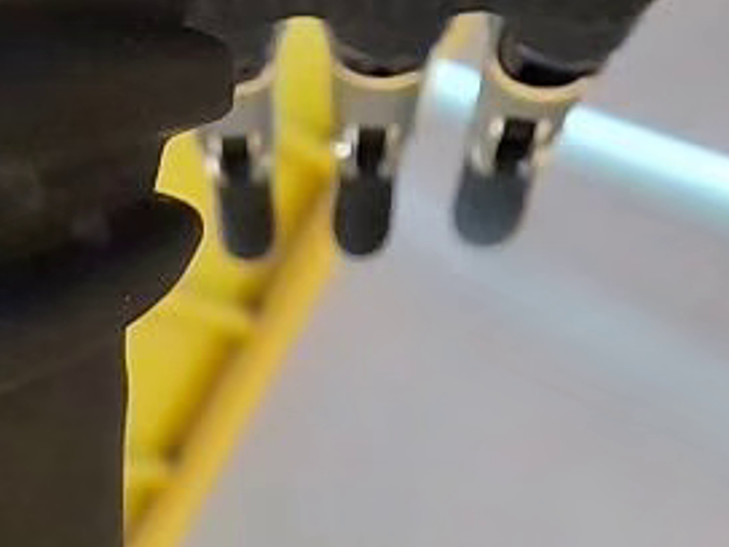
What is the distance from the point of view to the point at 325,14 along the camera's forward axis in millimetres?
98

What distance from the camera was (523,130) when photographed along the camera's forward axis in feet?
0.505

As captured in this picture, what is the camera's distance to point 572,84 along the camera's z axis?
5.71 inches

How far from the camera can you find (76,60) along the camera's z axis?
0.180 ft

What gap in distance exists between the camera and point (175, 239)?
0.071 m

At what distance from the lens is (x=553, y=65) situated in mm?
126

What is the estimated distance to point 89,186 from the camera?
6.2 cm

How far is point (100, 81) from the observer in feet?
0.186
